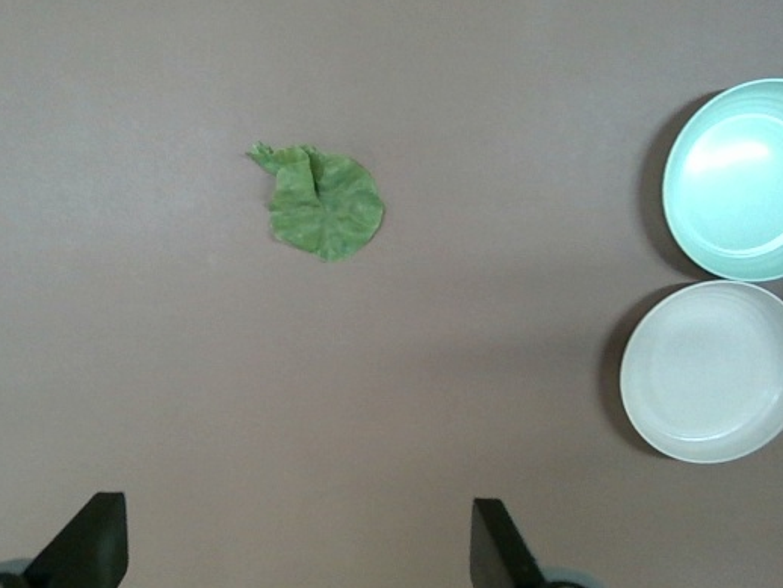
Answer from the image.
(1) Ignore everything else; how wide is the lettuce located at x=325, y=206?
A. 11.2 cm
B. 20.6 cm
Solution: A.
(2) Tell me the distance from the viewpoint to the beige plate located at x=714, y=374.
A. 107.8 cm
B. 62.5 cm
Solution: B.
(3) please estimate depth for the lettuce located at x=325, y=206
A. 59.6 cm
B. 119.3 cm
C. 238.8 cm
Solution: A.
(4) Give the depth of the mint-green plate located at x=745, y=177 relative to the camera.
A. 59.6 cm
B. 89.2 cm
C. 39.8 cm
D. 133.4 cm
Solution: A.
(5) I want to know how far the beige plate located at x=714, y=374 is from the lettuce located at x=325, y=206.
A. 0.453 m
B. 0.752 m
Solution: A.
